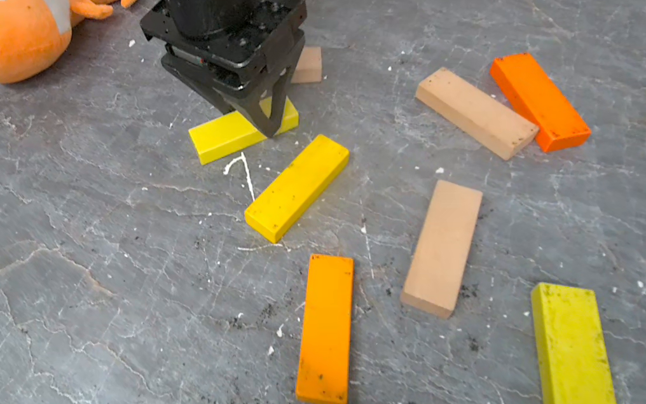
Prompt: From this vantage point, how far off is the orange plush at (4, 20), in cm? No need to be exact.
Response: Around 33 cm

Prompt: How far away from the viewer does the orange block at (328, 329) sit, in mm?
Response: Around 262 mm

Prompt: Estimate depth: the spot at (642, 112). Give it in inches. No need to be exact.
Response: Around 15 in

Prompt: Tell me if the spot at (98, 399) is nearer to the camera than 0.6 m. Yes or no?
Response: Yes

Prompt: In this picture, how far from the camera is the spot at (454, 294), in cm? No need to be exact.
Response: Around 28 cm

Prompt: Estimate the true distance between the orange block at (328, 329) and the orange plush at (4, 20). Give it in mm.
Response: Around 366 mm

